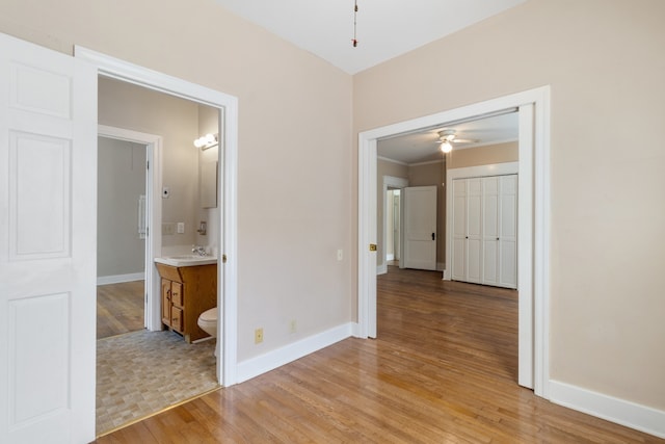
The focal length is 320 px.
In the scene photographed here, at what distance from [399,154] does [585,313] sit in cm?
534

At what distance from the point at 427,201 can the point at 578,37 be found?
569 centimetres

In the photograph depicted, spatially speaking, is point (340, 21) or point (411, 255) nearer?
point (340, 21)

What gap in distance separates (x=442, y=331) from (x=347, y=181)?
1.93 m

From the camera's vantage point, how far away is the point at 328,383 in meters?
2.36

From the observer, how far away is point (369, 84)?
3.19m

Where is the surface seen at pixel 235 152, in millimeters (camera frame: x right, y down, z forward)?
(-711, -509, 2326)

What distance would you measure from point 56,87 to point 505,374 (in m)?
3.37

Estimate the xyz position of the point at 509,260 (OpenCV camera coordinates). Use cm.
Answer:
(315, 68, 565)

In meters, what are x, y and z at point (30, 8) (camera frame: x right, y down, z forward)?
(-1.45, -1.03, 1.53)

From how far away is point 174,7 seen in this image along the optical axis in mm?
2020

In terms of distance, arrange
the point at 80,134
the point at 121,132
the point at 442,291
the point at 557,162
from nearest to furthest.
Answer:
the point at 80,134 → the point at 557,162 → the point at 121,132 → the point at 442,291

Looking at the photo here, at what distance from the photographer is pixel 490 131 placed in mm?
5145

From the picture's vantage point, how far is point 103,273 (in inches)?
233

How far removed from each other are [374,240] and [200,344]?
2.01 m

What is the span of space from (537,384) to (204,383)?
7.71 ft

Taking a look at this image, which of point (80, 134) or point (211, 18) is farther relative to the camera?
point (211, 18)

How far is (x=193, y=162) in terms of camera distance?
380 cm

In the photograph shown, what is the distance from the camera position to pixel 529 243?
221 cm

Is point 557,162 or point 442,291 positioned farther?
point 442,291

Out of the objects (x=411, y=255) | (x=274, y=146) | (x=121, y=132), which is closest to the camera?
(x=274, y=146)

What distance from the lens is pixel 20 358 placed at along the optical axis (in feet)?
4.78

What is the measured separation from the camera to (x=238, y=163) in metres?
2.35
